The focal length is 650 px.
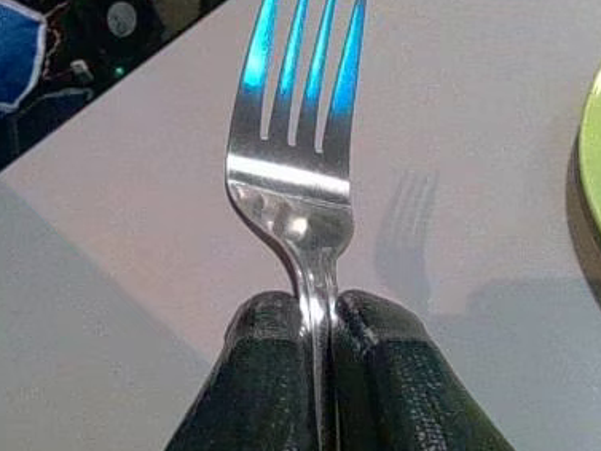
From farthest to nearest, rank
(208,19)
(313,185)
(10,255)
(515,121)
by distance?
1. (208,19)
2. (10,255)
3. (515,121)
4. (313,185)

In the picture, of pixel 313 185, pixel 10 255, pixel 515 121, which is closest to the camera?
pixel 313 185

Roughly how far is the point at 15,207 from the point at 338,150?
372 mm

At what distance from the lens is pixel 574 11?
354 millimetres

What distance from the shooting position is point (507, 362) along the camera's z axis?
221mm

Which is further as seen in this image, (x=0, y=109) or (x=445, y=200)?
(x=0, y=109)

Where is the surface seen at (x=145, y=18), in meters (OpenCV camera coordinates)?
(-0.216, -0.287, 0.901)

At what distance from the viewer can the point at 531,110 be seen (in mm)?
308

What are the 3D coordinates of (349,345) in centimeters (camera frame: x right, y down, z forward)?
(0.6, 1.5, 8.2)

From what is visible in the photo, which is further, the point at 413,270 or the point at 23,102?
the point at 23,102

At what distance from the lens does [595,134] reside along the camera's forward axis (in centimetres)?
26.4

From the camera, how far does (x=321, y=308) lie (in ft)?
0.34

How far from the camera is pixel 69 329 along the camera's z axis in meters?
0.32

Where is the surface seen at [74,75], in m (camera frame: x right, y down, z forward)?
(-0.226, -0.149, 0.640)

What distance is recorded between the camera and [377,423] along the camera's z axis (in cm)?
6.9

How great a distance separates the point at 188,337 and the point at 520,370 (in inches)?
5.58

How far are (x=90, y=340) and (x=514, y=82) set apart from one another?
0.805 ft

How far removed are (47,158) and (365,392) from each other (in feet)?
1.52

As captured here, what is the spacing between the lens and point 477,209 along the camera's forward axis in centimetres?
27.7

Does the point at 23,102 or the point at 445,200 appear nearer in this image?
the point at 445,200

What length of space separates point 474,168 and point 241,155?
18.8cm

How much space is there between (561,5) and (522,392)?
24.1 cm

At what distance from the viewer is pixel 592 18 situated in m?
0.34
